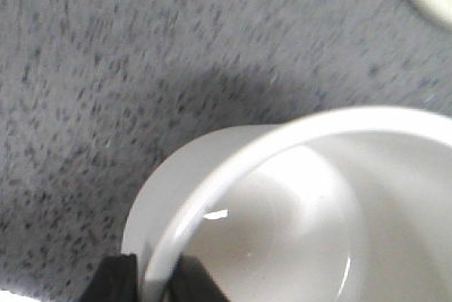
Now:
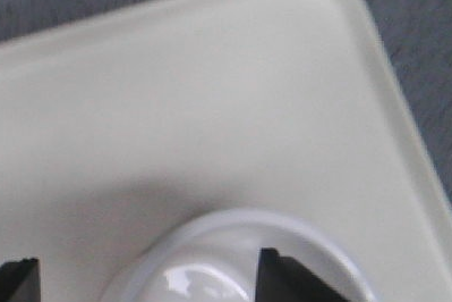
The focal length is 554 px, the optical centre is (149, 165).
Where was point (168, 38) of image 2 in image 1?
out of view
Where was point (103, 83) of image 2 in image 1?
out of view
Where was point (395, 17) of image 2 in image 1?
out of view
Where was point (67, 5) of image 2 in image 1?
out of view
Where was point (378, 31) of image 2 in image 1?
out of view
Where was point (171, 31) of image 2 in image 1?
out of view
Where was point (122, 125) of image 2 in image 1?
out of view
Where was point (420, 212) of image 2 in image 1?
out of view
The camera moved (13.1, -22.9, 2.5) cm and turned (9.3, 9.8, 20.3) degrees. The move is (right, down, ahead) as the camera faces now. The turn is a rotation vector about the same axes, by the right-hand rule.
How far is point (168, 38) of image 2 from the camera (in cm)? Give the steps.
Same point in image 1: out of view, so can't triangulate
Estimated depth ≈ 27.9 cm
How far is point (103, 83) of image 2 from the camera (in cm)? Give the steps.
Same point in image 1: out of view, so can't triangulate
Estimated depth ≈ 26.8 cm
